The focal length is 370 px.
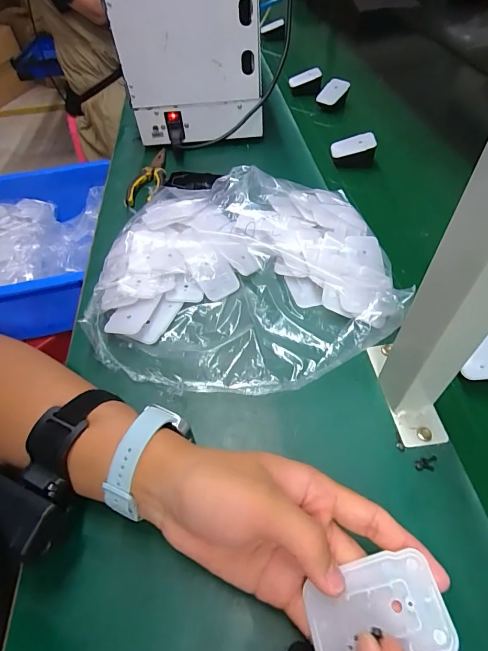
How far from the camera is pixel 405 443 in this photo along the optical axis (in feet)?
1.069

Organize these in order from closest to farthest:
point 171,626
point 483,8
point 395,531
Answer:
point 395,531, point 171,626, point 483,8

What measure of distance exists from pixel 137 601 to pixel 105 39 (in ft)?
4.510

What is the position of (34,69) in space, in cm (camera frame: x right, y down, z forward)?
(-93.4, -114.4, 155.4)

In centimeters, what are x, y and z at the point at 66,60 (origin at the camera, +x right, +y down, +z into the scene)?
(-59.5, -89.4, 116.5)

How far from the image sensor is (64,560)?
0.298 metres

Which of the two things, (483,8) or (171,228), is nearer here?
(171,228)

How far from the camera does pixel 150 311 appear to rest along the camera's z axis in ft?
1.349

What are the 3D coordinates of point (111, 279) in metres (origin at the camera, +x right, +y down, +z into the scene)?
(-0.146, -0.054, 0.410)

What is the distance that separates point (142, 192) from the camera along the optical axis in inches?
21.13

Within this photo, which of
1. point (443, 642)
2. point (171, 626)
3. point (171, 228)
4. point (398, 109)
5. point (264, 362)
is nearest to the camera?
point (443, 642)

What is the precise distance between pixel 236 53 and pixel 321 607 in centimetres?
63.7

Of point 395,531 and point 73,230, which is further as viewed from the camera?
point 73,230

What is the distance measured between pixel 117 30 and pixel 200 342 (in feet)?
1.527

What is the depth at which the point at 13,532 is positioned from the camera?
257 mm

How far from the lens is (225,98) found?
0.566m

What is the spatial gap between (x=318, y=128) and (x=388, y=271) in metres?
0.474

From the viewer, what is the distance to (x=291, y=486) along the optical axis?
0.226 m

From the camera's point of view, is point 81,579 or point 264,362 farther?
point 264,362

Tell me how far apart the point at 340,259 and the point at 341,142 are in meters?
0.292

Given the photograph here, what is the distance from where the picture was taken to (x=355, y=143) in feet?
1.868

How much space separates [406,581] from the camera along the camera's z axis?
0.210m

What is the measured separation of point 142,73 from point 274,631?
667 mm
